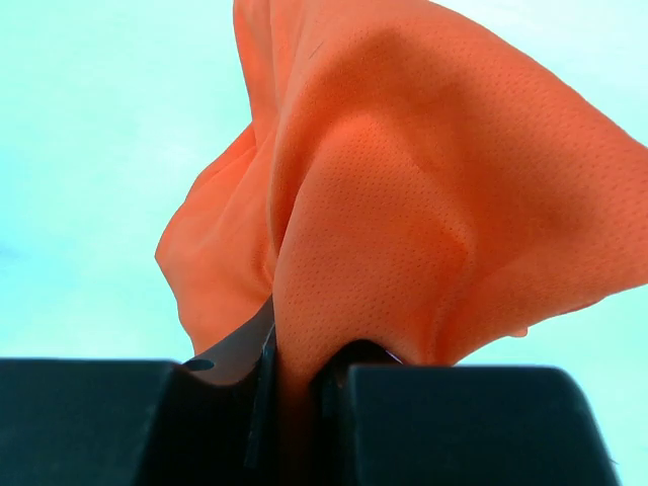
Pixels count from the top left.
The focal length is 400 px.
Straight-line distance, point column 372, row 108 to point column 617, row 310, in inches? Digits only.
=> 9.8
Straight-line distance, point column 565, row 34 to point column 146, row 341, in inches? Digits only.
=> 14.3
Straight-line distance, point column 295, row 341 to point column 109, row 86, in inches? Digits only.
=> 11.9
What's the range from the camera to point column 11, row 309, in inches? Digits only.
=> 12.3
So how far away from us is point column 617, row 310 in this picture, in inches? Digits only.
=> 10.1
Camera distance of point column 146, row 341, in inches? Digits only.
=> 11.7
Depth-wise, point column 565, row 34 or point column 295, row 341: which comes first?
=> point column 295, row 341
